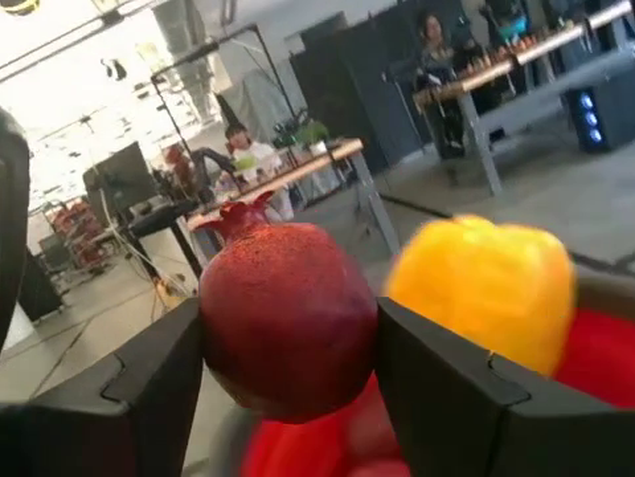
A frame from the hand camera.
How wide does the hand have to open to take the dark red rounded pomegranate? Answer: Just about 4 cm.
